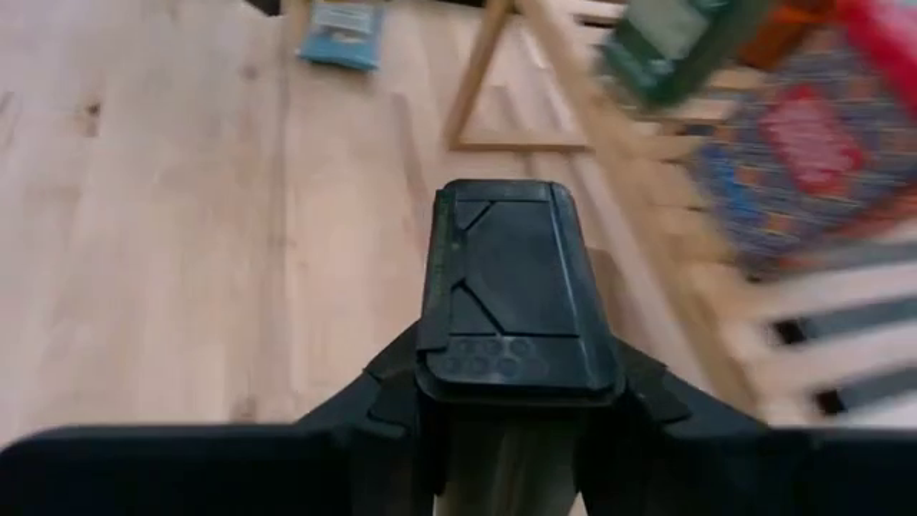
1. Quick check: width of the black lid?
about 3.1cm
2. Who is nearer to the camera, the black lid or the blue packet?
the black lid
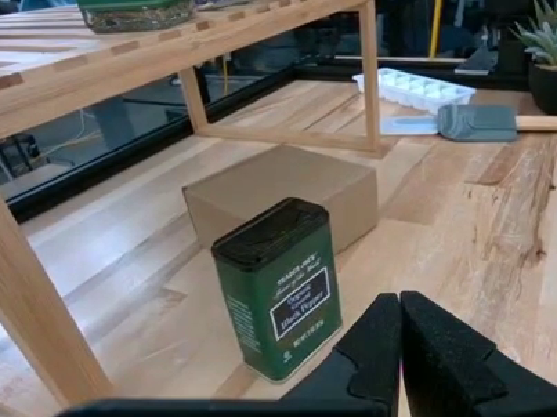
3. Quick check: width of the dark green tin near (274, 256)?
about 6.2cm
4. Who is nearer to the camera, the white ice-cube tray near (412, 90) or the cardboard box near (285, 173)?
the cardboard box
